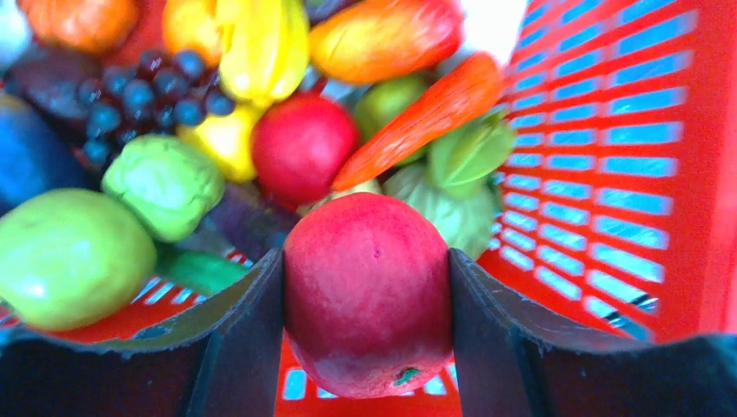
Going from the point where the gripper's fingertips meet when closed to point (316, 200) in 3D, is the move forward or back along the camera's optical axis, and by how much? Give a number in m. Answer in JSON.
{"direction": "forward", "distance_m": 0.105}

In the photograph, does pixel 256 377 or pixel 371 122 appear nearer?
pixel 256 377

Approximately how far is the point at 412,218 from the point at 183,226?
167mm

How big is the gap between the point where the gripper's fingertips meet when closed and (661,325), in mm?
140

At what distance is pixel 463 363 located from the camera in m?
0.112

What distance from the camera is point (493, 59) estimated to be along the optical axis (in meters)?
0.252

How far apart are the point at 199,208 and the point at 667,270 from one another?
0.836 ft

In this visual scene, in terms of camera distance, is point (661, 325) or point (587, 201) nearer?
point (661, 325)

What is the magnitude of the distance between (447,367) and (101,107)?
273 millimetres

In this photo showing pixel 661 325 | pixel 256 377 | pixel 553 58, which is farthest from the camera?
pixel 553 58

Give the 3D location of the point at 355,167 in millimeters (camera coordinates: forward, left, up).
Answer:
(240, 12, 27)

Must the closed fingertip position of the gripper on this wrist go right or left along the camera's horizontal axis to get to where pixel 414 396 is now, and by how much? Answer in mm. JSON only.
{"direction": "right", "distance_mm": 20}

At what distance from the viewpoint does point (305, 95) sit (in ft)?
0.845

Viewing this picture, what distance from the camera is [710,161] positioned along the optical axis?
0.151 meters

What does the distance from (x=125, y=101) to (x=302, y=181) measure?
13.0 centimetres

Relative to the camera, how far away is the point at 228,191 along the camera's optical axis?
0.270 m

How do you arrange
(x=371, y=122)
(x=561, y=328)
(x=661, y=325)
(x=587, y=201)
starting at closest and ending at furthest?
(x=561, y=328) < (x=661, y=325) < (x=587, y=201) < (x=371, y=122)

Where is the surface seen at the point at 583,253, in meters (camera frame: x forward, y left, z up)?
(0.219, -0.123, -0.026)

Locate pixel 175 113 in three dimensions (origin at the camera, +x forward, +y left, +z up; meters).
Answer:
(0.254, 0.135, 0.066)

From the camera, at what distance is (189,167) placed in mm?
234

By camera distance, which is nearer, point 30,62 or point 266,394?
point 266,394

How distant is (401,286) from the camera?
4.63 inches

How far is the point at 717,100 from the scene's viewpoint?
14.8cm

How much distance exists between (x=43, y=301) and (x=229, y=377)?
174 millimetres

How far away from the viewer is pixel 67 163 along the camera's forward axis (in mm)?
255

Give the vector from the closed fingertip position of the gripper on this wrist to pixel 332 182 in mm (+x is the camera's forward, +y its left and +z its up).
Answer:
(98, 26, 36)
